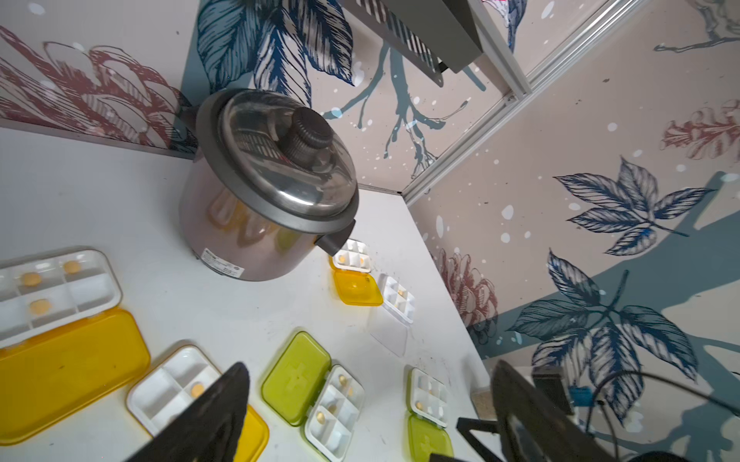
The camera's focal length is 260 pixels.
how far is the orange-yellow lid at (68, 372) from point (129, 192) in real life
Tell me briefly.
Looks like 20.4 cm.
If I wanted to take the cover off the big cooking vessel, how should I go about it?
Grasp the dark knob in the middle of the lid and lift it straight up, taking care in case it is hot.
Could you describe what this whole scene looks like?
A large metal pot with a transparent lid stands on a white table, surrounded by white compartment trays and yellow and green pieces that look like trays or lids. Some of the compartments hold small orange-yellow items. The walls behind are covered in a botanical pattern of blue leaves and reddish plants, and blurred dark gripper fingers show at the bottom.
In this picture, how far from the camera is the orange-yellow lid at (68, 372)? Tell me briefly.
Looks like 23.4 cm.
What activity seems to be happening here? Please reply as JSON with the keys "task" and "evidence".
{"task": "probably handling or sorting small items in compartment trays", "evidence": "gripper fingers are above a table of divided white trays, some holding small orange-yellow pieces"}
